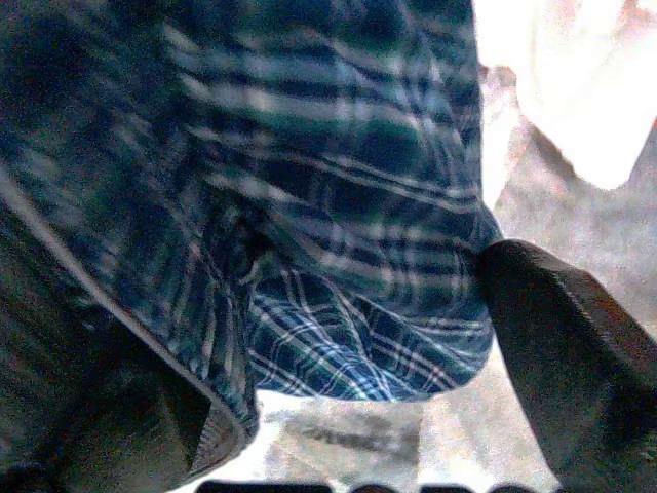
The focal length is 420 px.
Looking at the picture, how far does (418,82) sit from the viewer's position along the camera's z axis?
2.85 inches

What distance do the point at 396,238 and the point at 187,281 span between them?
3.9cm

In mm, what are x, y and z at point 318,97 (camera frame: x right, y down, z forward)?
(-2, -23, 66)

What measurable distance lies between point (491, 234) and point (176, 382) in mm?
74

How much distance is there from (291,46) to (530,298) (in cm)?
5.9

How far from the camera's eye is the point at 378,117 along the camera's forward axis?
2.77 inches

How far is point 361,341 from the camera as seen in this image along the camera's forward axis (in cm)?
11.3

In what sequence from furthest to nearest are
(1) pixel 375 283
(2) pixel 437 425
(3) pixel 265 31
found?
(2) pixel 437 425, (1) pixel 375 283, (3) pixel 265 31

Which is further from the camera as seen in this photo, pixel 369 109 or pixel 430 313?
pixel 430 313

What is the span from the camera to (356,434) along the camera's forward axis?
2.151 ft

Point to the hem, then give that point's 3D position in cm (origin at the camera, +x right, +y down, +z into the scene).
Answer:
(339, 257), at (0.2, 0.3, 7.8)

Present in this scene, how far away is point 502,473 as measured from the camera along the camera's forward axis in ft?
1.947

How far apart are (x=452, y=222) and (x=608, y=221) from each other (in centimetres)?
75.5

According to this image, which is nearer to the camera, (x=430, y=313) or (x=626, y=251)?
(x=430, y=313)

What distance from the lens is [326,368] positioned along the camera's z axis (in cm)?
12.9

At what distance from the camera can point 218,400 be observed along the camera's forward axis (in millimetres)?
70

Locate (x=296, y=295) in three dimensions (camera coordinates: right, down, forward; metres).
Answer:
(-0.007, 0.012, 0.095)

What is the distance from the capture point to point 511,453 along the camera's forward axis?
0.602m
